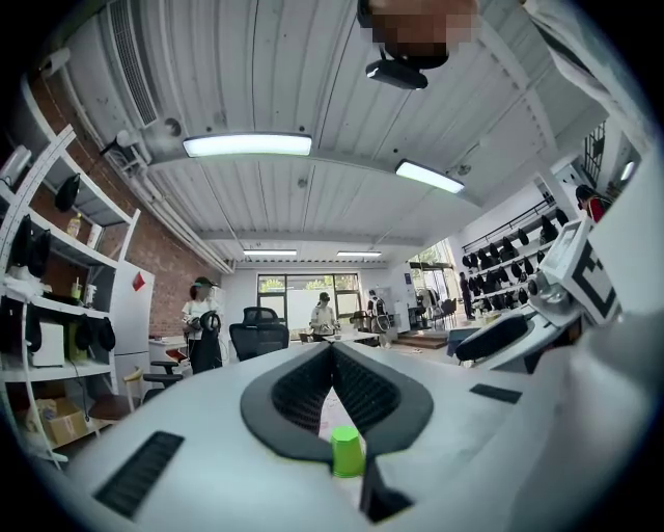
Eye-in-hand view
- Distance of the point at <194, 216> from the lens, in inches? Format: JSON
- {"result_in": 92.0}
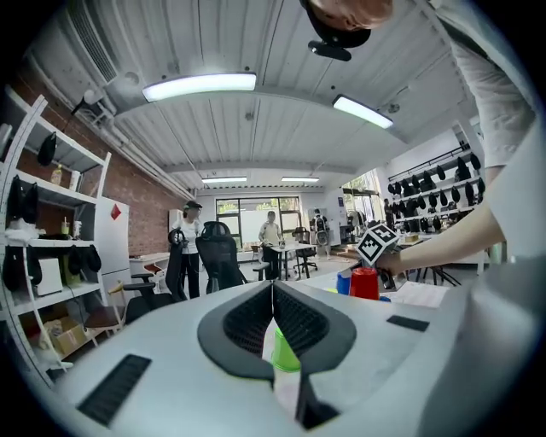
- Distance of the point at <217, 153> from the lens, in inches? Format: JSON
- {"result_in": 101.8}
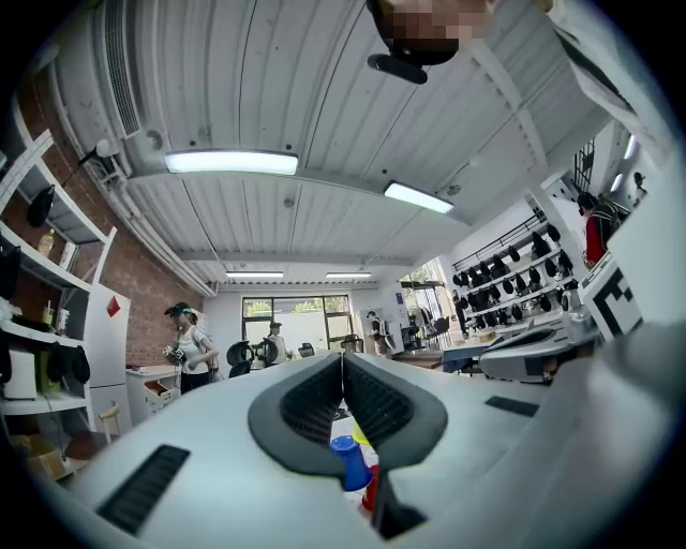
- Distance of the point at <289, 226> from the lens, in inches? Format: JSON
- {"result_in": 99.9}
